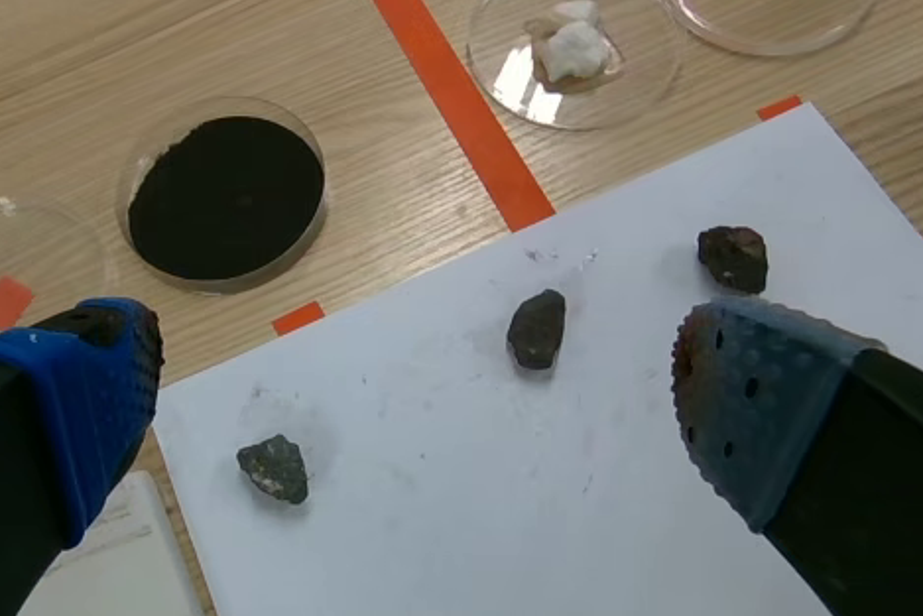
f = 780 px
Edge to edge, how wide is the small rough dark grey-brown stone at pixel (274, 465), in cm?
around 1.7 cm
